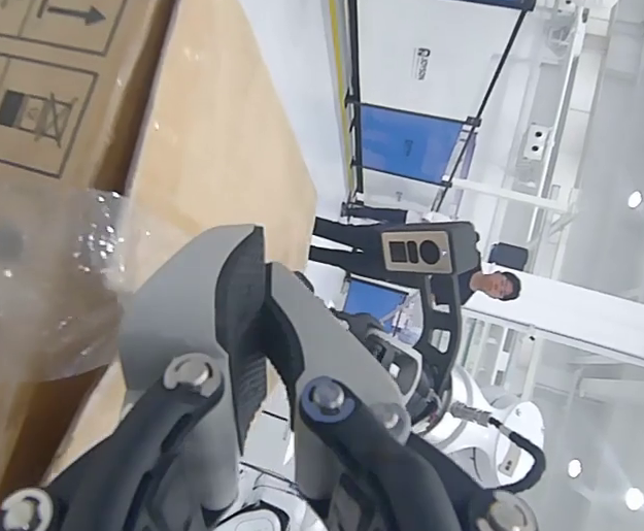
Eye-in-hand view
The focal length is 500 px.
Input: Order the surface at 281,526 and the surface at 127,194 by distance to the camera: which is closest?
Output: Looks like the surface at 127,194.
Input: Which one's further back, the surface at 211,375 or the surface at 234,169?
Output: The surface at 234,169 is farther.
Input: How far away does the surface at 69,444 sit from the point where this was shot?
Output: 127 mm from the camera.
